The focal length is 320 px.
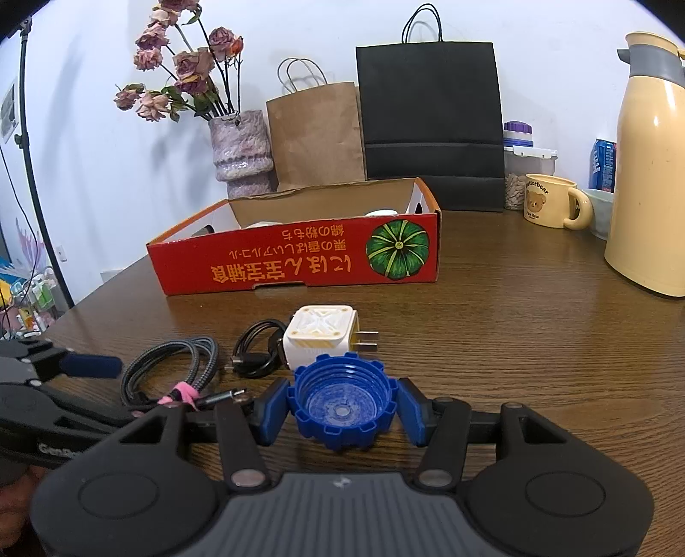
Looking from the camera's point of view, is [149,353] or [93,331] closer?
[149,353]

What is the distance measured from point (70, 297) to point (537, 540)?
6.189ft

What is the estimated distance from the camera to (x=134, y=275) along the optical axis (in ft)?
1.517

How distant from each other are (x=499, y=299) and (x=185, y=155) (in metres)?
0.860

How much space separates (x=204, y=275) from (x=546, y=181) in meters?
0.510

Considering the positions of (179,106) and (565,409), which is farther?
(179,106)

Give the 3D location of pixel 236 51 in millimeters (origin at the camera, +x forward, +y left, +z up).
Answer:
(378, 179, 432)

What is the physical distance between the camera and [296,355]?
0.196m

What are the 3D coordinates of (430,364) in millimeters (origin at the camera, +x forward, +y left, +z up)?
(209, -59, -37)

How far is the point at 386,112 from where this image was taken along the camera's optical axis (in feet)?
1.596

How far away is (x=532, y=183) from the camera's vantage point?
42.5cm

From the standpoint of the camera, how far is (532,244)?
37.1 centimetres

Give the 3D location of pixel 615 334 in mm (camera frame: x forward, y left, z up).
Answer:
(197, -231, -21)

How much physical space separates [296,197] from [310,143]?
0.600 ft

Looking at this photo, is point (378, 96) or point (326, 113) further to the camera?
point (326, 113)

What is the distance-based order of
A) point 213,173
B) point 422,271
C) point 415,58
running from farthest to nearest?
point 213,173
point 415,58
point 422,271

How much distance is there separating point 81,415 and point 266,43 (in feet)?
2.609

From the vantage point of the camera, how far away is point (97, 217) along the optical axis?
940 millimetres

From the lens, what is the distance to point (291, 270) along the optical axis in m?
0.317

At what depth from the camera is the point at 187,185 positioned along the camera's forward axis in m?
0.785

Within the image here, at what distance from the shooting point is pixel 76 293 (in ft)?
4.087

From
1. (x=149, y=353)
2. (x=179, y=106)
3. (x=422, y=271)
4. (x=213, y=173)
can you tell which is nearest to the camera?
(x=149, y=353)

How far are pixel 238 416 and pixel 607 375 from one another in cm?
23.1
